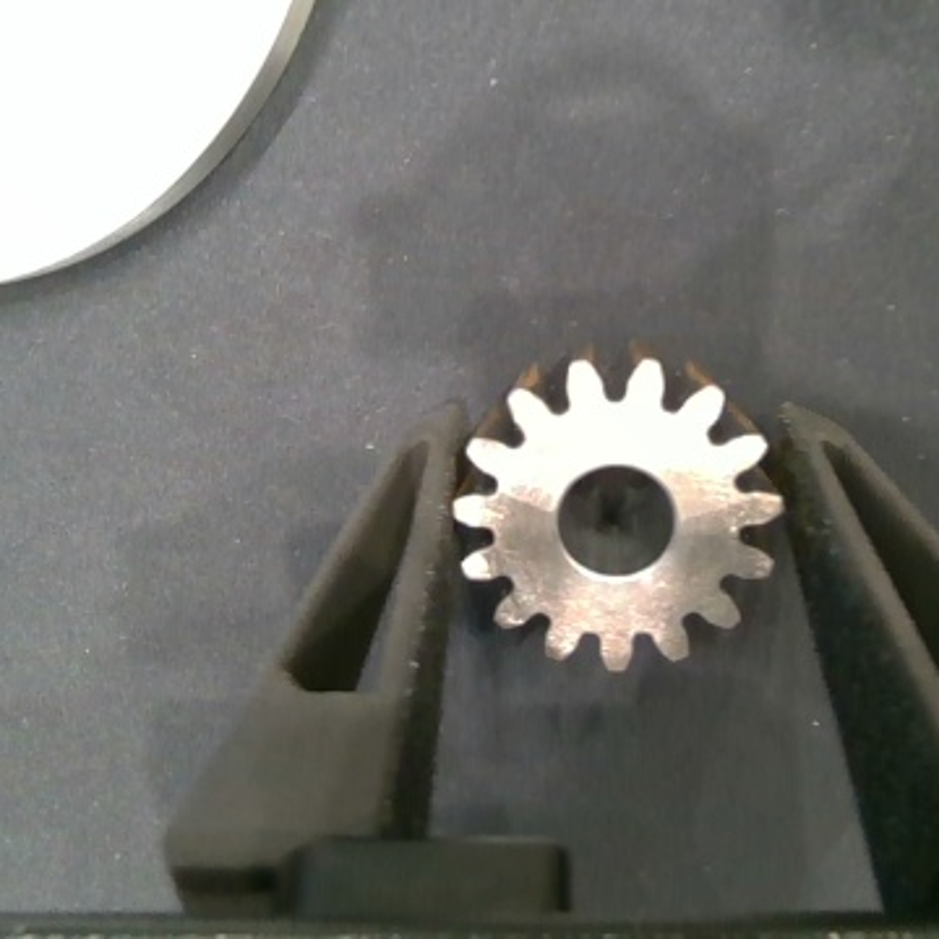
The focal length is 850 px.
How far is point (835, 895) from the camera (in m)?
0.148
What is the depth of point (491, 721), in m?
0.143
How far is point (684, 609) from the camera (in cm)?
11.0
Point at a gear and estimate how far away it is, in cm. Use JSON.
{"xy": [616, 512], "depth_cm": 12.1}
